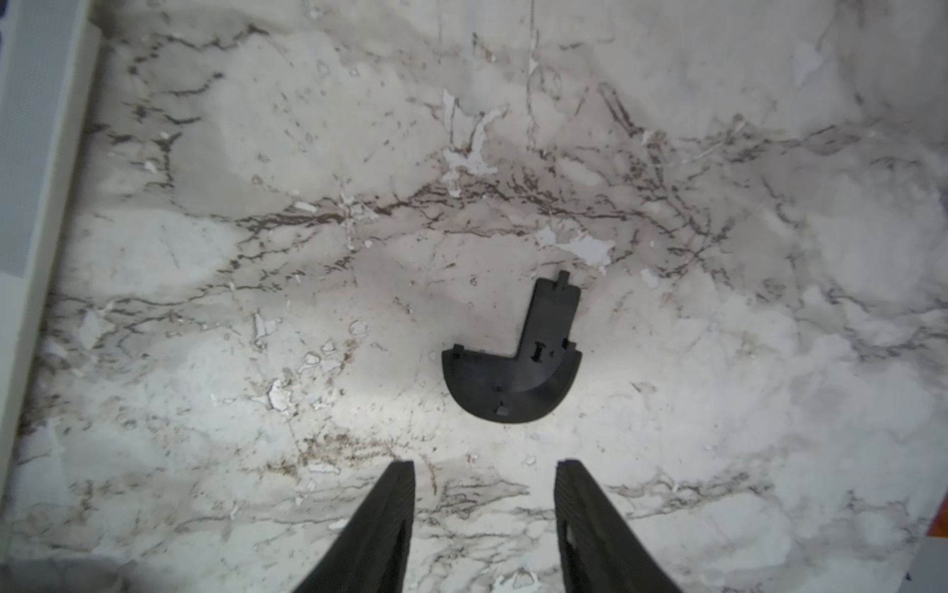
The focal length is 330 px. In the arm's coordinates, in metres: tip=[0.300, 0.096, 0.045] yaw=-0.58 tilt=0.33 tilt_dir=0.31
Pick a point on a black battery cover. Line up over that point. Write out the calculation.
Black battery cover: at (512, 374)
Where the gripper would land: (458, 410)
Offset right in the image ≈ 0.021 m
Offset up in the image ≈ 0.015 m
Image right, in the arm's axes = (cos(yaw), sin(yaw)) = (cos(-0.58), sin(-0.58)) = (0.836, -0.548)
Image up, in the arm's axes = (-sin(yaw), cos(yaw)) = (0.548, 0.836)
Move = offset right × image right + offset up × image up = 0.021 × (0.836, -0.548) + 0.015 × (0.548, 0.836) = (0.026, 0.001) m
Goal = tip + move = (0.300, 0.096) + (0.026, 0.001) = (0.326, 0.097) m
Length of the move = √(0.026² + 0.001²) = 0.026 m
Already lined up (within 0.02 m)? 0.026 ≥ 0.02, so no
